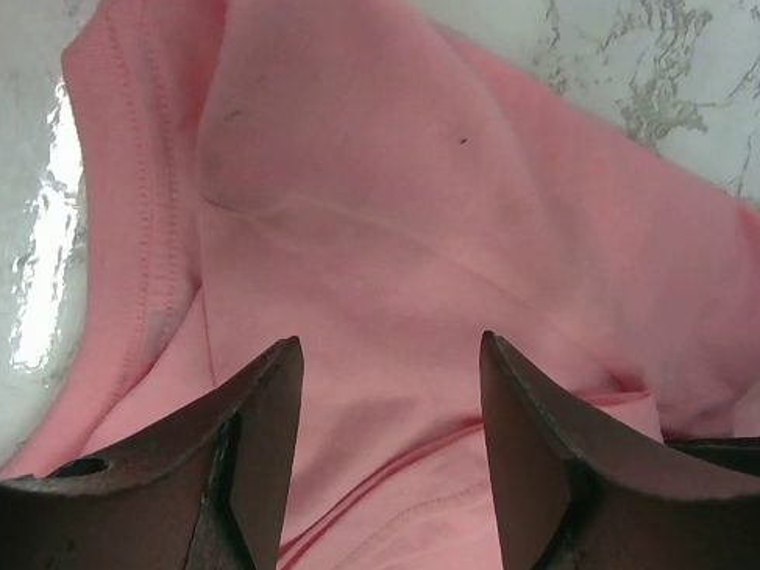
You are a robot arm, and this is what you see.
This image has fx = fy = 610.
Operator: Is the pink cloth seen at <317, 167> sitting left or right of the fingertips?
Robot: Left.
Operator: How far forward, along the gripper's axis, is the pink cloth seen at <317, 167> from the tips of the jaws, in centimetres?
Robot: Roughly 4.3 cm.
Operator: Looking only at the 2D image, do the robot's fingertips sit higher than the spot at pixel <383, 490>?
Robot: Yes.
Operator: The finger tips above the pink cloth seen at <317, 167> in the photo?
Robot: No.
